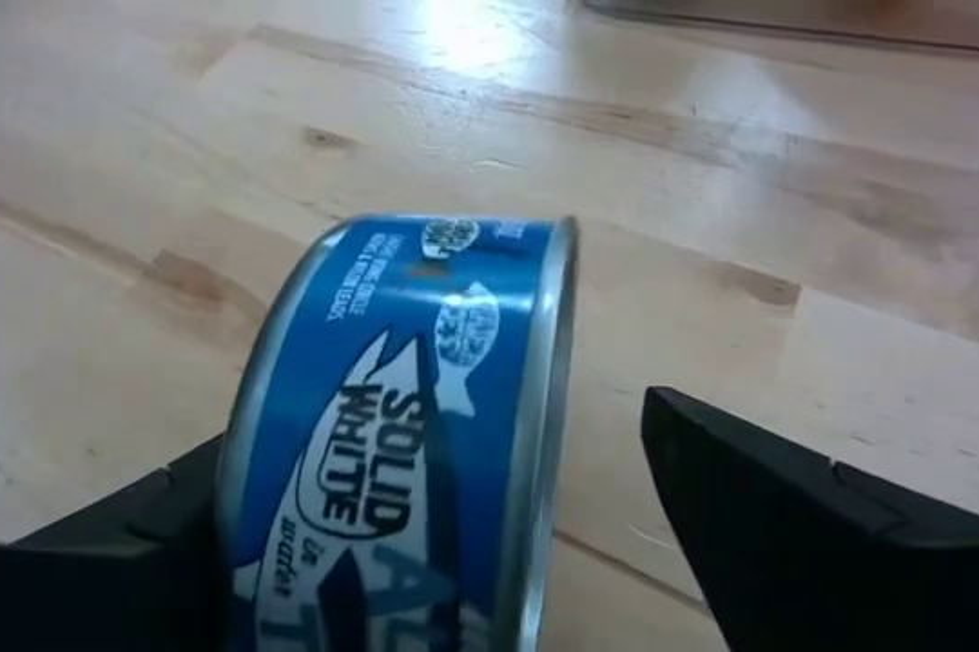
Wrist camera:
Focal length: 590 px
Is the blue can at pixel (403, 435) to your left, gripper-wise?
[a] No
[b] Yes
b
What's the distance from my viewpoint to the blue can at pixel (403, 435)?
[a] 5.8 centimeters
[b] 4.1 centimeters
a
